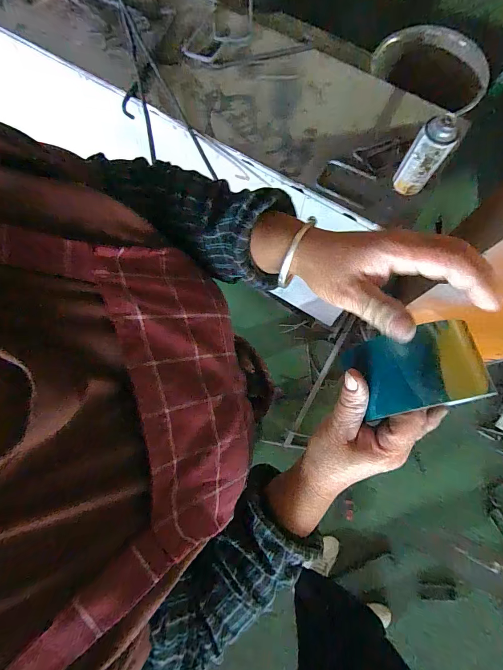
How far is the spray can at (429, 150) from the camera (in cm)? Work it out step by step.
Endpoints: (454, 118), (395, 192)
Real size ≈ 17.0 cm
Apparent size = sqrt((454 - 395)^2 + (192 - 118)^2) = 95 px
Focal length ≈ 330 px
Depth = focal length * real size / apparent size = 330 * 17.0 / 95 = 59.1 cm
